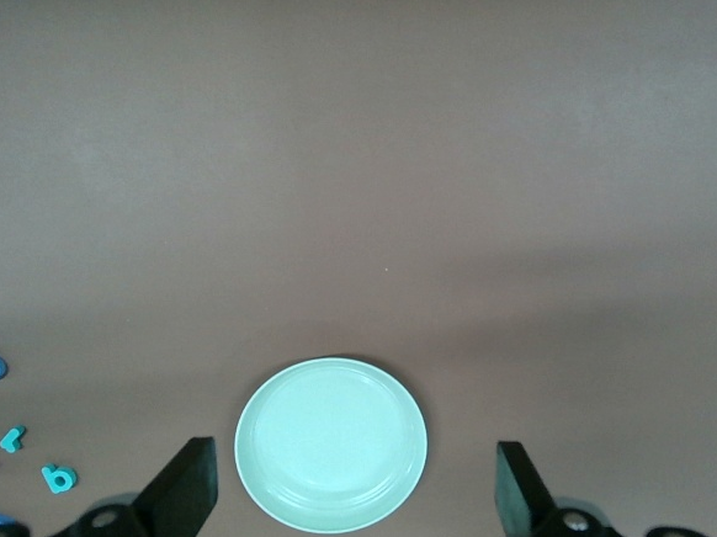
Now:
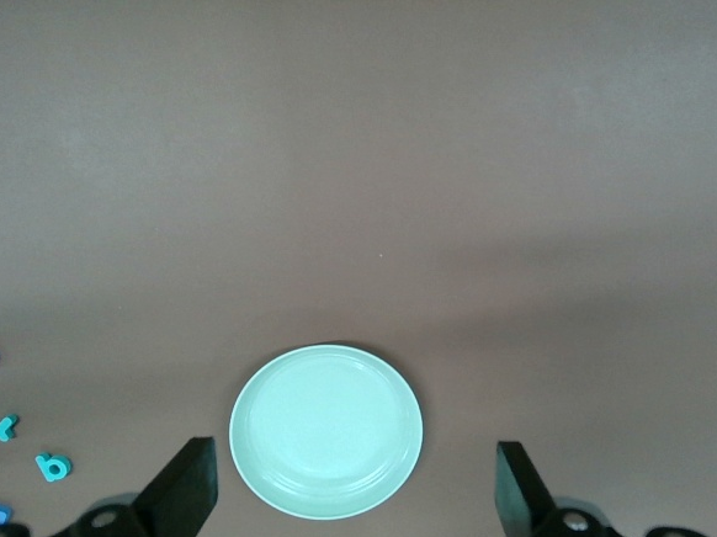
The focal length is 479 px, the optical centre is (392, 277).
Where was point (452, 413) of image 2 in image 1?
[457, 426]
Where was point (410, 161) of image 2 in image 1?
[416, 177]
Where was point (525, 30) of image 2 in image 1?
[528, 49]
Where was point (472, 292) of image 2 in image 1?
[476, 306]
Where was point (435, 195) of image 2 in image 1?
[440, 210]
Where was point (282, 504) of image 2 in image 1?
[286, 517]
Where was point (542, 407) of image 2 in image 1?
[546, 420]
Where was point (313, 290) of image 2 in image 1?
[319, 303]
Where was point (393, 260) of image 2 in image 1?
[398, 274]
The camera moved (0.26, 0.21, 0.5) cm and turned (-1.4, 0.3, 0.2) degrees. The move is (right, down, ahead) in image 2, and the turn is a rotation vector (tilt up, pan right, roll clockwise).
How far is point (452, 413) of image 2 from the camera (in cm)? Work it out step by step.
Match in image 1: (457, 426)
Lens distortion: small
Corrected for the turn = (457, 426) rotated by (1.4, -0.3, -0.2) degrees = (454, 413)
Disparity in x = 454 - 452 = 2 px, too small to triangulate
Estimated depth: about 52.4 cm
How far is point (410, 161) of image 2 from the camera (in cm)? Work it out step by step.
Match in image 1: (416, 177)
Lens distortion: small
Corrected for the turn = (416, 177) rotated by (1.4, -0.3, -0.2) degrees = (413, 165)
Disparity in y = 165 - 161 = 4 px, too small to triangulate
Estimated depth: about 46.6 cm
